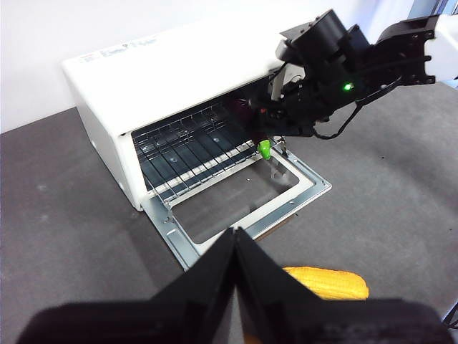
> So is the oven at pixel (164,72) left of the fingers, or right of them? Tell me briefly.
Left, that's it.
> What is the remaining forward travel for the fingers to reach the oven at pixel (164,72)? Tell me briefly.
About 16.4 in, forward only.
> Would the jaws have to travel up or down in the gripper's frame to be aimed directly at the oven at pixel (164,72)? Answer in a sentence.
It's up.
